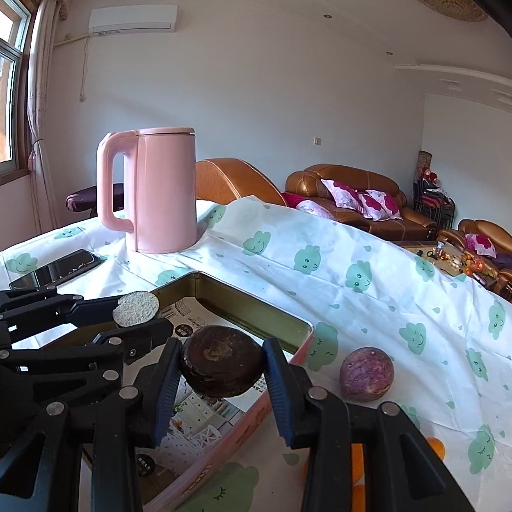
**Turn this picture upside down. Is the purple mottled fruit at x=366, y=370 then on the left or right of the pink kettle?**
Left.

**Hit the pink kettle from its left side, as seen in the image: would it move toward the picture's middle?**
Yes.

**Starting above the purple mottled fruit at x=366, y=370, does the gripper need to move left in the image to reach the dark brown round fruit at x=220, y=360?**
Yes.

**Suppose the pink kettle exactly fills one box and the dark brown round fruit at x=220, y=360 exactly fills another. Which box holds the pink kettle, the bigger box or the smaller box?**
The bigger box.

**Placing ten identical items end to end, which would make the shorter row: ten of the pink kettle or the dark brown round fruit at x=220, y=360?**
The dark brown round fruit.

